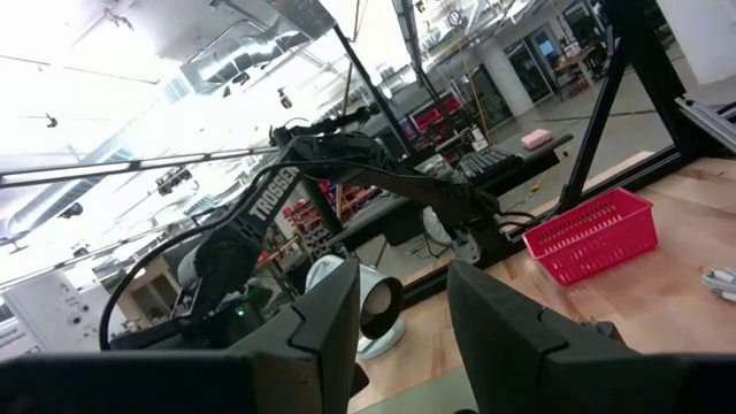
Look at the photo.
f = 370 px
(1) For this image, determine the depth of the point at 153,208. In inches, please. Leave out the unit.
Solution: 173.5
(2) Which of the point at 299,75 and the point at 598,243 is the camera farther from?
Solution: point at 299,75
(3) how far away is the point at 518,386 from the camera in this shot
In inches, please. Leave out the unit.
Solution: 2.6
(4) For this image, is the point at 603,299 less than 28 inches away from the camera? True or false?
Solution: true
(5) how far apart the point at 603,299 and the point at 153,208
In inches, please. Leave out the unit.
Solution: 192.4
